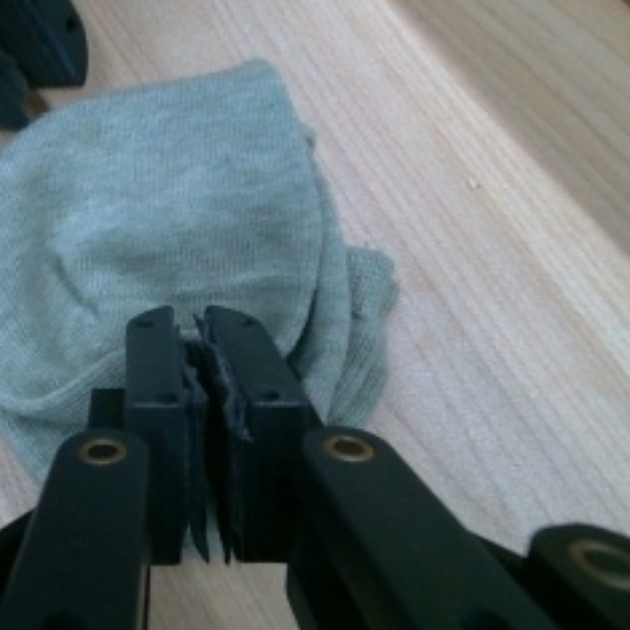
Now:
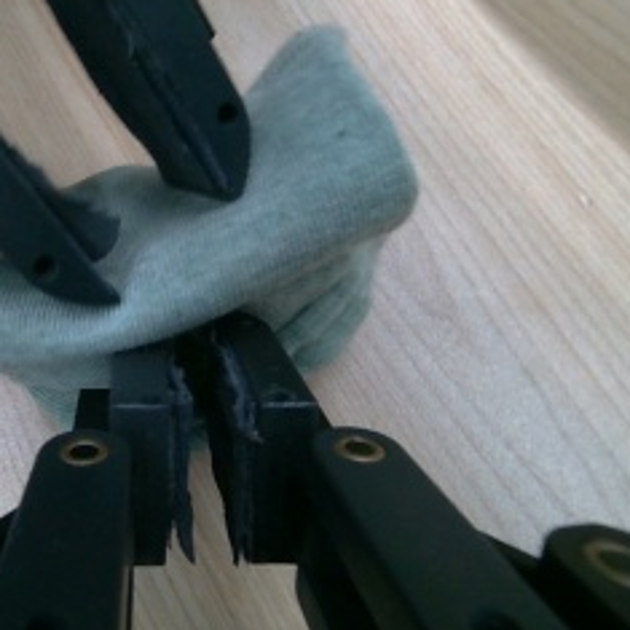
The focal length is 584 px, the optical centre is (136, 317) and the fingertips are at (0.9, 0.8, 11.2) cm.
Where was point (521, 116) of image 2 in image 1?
[419, 102]
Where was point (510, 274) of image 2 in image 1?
[406, 255]
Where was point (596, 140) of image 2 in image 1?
[486, 127]
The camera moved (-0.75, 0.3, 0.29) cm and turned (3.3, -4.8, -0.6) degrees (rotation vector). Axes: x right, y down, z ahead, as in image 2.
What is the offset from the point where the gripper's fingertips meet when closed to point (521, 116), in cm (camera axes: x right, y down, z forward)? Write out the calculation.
In image 1: (419, 102)
Lens distortion: small
Without the rotation = (419, 102) rotated by (-3.3, 4.8, 0.6) degrees = (478, 134)
Disparity in x = 478 - 521 = -43 px
Pixels from centre = 478 - 136 = 342 px
Depth = (focal length · move right - pixels from centre · move ahead) / disparity = (584 · (-0.75) - 342 · 0.29) / (-43) = (-438 - 99.18) / (-43) = -537.18 / (-43) = 12.5 cm
Right of the camera = (x - centre x) · depth / focal length = (521 - 136) · 12.5 / 584 = 8.2 cm
Down from the camera = (y - centre y) · depth / focal length = (116 - 317) · 12.5 / 584 = -4.3 cm
Offset = (right, down, depth) - fingertips = (8.2, -4.3, 12.5) - (0.9, 0.8, 11.2) = (7.3, -5.1, 1.3) cm
Would the fingertips close on that exact spot? no
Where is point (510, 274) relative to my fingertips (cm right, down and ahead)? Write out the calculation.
In image 1: (406, 255)
Lens distortion: small
Without the rotation = (406, 255) rotated by (-3.3, 4.8, 0.6) degrees = (467, 290)
Disparity in x = 467 - 510 = -43 px
Pixels from centre = 467 - 136 = 331 px
Depth = (focal length · move right - pixels from centre · move ahead) / disparity = (584 · (-0.75) - 331 · 0.29) / (-43) = (-438 - 95.99) / (-43) = -533.99 / (-43) = 12.4 cm
Right of the camera = (x - centre x) · depth / focal length = (510 - 136) · 12.4 / 584 = 7.9 cm
Down from the camera = (y - centre y) · depth / focal length = (274 - 317) · 12.4 / 584 = -0.9 cm
Offset = (right, down, depth) - fingertips = (7.9, -0.9, 12.4) - (0.9, 0.8, 11.2) = (7.0, -1.7, 1.2) cm
Would the fingertips close on that exact spot? no
